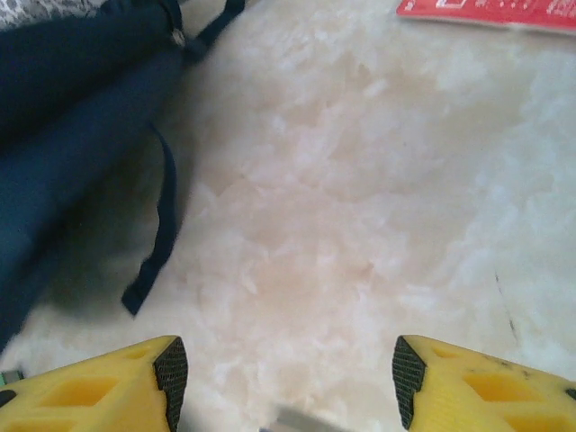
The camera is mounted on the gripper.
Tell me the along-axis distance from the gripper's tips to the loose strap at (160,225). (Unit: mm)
Roughly 221 millimeters.

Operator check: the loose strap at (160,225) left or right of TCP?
From what I can see, left.

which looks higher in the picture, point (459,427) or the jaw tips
In the picture, the jaw tips appear higher than point (459,427).

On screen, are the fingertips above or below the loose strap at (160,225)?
In the picture, the fingertips are below the loose strap at (160,225).

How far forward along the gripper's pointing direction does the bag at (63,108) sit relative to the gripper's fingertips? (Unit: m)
Still 0.164 meters.

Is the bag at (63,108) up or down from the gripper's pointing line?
Shift up.

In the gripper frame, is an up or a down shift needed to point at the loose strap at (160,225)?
Move the gripper down.

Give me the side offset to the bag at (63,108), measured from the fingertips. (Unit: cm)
14.3 centimeters to the left.

